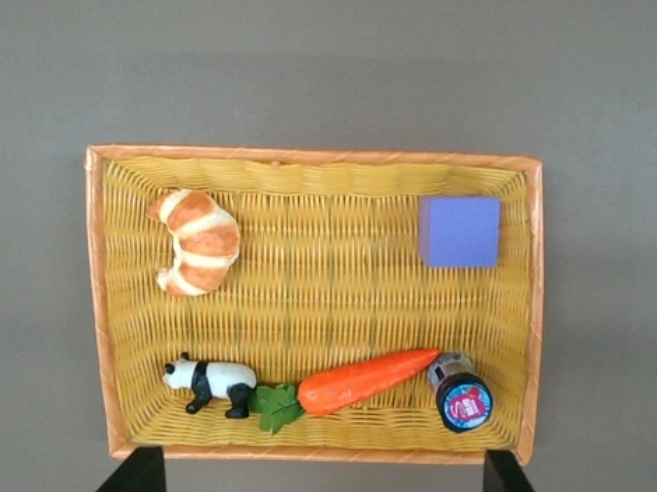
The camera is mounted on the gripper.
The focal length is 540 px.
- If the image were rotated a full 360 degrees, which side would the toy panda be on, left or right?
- Left.
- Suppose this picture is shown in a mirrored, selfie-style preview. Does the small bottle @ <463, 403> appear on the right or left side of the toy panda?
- Left.
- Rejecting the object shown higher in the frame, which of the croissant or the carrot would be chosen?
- The carrot.
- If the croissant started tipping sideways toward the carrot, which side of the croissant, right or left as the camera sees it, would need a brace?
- Right.
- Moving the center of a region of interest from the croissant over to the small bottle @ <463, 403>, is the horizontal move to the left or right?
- Right.
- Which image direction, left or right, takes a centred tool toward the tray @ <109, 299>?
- Left.
